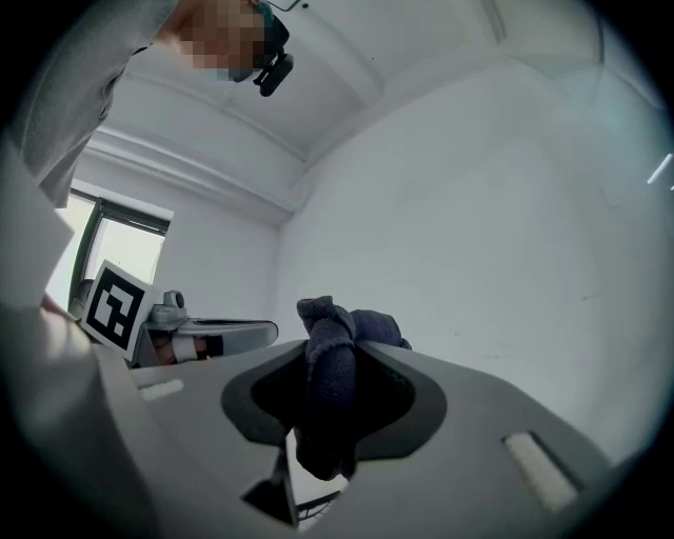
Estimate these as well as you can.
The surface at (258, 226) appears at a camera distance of 1.65 m.
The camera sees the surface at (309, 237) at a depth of 1.30 m.
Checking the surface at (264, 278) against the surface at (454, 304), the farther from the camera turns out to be the surface at (264, 278).
